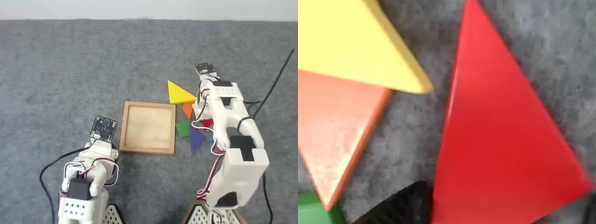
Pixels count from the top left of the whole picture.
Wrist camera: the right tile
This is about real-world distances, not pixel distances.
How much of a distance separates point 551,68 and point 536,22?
14mm

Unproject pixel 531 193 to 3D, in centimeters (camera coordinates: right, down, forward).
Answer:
(2.6, 2.5, 10.7)

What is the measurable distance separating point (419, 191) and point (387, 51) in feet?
0.157

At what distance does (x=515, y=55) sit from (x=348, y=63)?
47mm

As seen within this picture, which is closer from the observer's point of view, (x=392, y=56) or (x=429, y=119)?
(x=392, y=56)

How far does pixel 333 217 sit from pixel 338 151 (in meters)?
0.027

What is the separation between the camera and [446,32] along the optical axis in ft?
0.326

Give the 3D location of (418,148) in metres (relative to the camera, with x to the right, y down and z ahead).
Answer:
(-0.009, 0.012, 0.111)

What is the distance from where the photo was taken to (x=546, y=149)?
0.333 feet

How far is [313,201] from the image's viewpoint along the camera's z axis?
0.111 meters

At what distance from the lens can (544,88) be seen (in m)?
0.103

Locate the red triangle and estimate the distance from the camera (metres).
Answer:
(503, 146), 0.102 metres

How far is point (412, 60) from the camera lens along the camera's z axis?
3.32 inches

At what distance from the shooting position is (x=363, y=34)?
8.1 cm

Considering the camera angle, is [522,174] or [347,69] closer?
[347,69]

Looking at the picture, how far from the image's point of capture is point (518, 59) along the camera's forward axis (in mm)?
101

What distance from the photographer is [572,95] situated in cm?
10.4
